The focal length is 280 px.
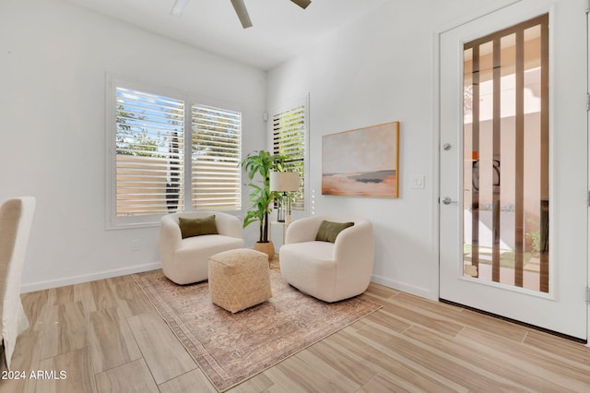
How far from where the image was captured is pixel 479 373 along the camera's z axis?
5.34 feet

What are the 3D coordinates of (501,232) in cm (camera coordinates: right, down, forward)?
(174, 31, 233)

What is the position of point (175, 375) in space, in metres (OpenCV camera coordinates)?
(-0.69, 1.03, 1.58)

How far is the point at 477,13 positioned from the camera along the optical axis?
2.38m

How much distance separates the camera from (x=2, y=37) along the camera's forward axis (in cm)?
274

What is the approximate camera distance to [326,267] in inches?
98.0

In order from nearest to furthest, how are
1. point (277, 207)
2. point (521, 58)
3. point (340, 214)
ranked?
point (521, 58), point (340, 214), point (277, 207)

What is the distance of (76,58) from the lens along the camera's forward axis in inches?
123

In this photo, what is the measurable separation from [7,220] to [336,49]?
3.61 m

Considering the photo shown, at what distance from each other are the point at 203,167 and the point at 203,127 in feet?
1.95

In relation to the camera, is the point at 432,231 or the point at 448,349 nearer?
the point at 448,349

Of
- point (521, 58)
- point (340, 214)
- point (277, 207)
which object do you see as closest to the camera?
point (521, 58)

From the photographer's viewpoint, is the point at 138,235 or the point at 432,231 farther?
the point at 138,235

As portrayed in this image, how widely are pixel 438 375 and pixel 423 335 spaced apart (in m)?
0.44

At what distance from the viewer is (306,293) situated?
279cm

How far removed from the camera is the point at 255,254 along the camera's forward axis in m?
2.59

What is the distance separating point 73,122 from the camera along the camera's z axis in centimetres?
312

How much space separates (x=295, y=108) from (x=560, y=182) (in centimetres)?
319

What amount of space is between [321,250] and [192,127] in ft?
8.71

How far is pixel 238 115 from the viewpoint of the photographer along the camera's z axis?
4523mm

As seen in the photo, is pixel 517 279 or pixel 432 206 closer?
pixel 517 279

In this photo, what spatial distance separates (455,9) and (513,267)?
2321mm

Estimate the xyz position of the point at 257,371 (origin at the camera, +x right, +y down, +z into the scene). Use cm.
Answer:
(-22, 103, 162)
